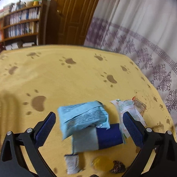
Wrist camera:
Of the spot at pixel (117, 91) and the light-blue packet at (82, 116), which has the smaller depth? the light-blue packet at (82, 116)
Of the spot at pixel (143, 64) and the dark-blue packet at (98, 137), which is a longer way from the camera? the spot at pixel (143, 64)
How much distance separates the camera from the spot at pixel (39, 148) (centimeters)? 10.9 cm
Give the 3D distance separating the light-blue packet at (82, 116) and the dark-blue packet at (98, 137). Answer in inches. 2.3 in
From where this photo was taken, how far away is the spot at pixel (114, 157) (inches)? 5.2 in
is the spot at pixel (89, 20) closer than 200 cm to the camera yes
